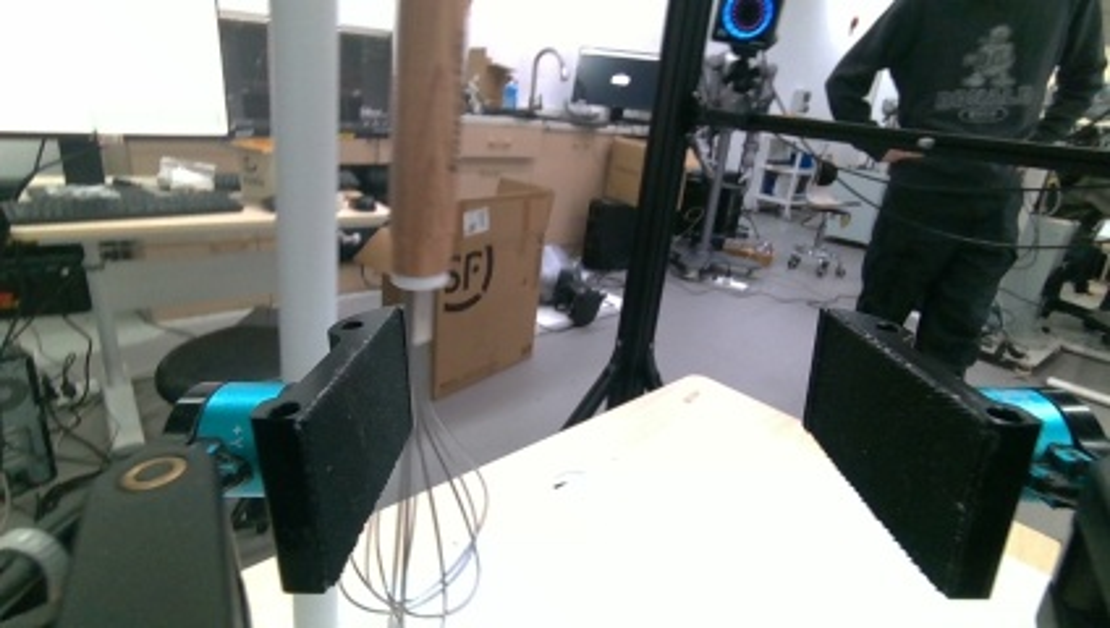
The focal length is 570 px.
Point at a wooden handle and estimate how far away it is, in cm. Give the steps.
Position in the image: (446, 32)
Opposite edges: (395, 136), (457, 139)
Apparent size = √((457 - 395)² + (139 - 136)²) = 62 px
Real size ≈ 1.9 cm
Depth = focal length · real size / apparent size = 570 · 1.9 / 62 = 17.5 cm
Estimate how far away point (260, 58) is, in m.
1.567
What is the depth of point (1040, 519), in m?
1.607
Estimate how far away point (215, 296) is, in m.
1.756
